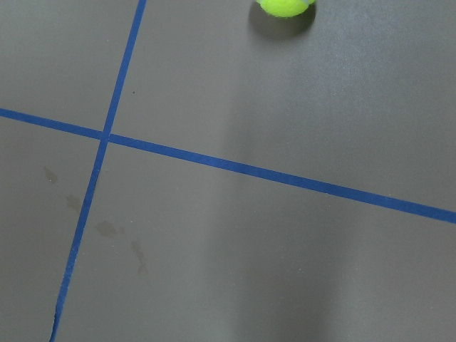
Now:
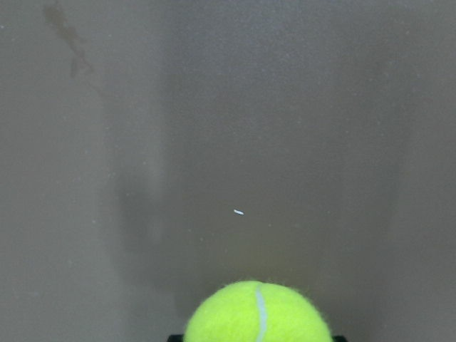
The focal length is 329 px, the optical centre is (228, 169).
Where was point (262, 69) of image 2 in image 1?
[222, 287]
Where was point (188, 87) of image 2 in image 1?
[187, 289]
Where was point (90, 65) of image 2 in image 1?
[146, 270]
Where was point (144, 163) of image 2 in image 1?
[161, 321]
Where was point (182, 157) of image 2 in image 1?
[179, 321]
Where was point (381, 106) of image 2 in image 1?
[277, 317]
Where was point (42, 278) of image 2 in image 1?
out of view
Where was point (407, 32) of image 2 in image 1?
[292, 283]
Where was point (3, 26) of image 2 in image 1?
[112, 245]
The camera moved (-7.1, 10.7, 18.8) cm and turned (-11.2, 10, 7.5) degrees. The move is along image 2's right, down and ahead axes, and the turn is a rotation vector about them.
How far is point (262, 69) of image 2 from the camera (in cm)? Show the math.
In image 1: (222, 287)
Lens distortion: small
Corrected for the turn = (222, 287) rotated by (11.2, -10, -7.5) degrees = (176, 223)
Disparity in y = 223 - 69 = 154 px
Pixels from centre = 223 - 169 = 54 px
Depth = (focal length * move down - pixels from centre * move ahead) / disparity = (329 * 10.7 - 54 * 18.8) / 154 = (3520.3 - 1015.2) / 154 = 2505.1 / 154 = 16.3 cm
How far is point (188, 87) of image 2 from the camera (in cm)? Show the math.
In image 1: (187, 289)
Lens distortion: small
Corrected for the turn = (187, 289) rotated by (11.2, -10, -7.5) degrees = (142, 231)
Disparity in y = 231 - 87 = 144 px
Pixels from centre = 231 - 169 = 62 px
Depth = (focal length * move down - pixels from centre * move ahead) / disparity = (329 * 10.7 - 62 * 18.8) / 144 = (3520.3 - 1165.6) / 144 = 2354.7 / 144 = 16.4 cm
